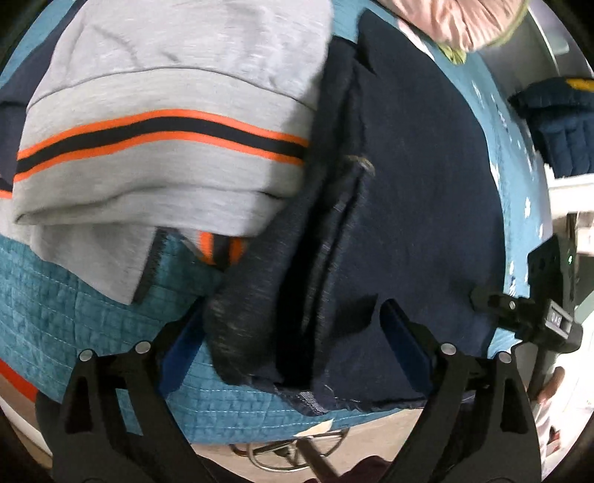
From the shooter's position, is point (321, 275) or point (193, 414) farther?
point (193, 414)

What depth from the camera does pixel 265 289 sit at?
3.48 inches

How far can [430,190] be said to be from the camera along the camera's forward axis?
0.511ft

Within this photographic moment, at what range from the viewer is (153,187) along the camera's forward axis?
0.248 ft

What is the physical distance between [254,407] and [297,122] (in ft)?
0.642

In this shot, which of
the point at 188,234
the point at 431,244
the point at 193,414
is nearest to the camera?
the point at 188,234

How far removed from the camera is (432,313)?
0.167m

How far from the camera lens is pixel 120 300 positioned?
0.320 feet

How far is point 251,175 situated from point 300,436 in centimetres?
23.5

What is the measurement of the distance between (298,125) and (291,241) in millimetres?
61

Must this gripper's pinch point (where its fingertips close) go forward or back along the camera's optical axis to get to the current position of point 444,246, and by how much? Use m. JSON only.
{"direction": "forward", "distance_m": 0.040}

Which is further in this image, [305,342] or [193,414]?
[193,414]

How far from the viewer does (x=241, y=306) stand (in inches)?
3.43

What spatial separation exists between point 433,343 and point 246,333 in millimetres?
80

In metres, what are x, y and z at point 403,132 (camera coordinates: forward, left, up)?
(0.135, -0.074, 0.075)

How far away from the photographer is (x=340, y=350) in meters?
0.120

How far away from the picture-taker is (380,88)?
0.389 ft

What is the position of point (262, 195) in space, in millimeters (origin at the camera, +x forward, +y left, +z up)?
(98, 16, 19)

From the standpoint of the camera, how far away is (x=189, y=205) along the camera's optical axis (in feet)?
0.272

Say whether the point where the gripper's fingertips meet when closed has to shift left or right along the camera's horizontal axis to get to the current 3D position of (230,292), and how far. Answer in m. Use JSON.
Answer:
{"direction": "left", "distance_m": 0.027}

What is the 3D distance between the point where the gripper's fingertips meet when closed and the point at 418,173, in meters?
0.123

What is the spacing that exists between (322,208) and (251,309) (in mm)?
50

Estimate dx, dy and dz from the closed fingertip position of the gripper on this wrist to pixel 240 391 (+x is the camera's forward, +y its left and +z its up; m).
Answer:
(0.005, 0.041, -0.075)

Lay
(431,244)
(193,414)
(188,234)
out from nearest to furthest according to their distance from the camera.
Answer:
(188,234)
(193,414)
(431,244)

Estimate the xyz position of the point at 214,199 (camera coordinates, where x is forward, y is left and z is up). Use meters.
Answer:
(0.088, 0.034, 0.016)

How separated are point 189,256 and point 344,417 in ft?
0.714

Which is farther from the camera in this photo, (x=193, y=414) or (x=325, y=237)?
(x=193, y=414)
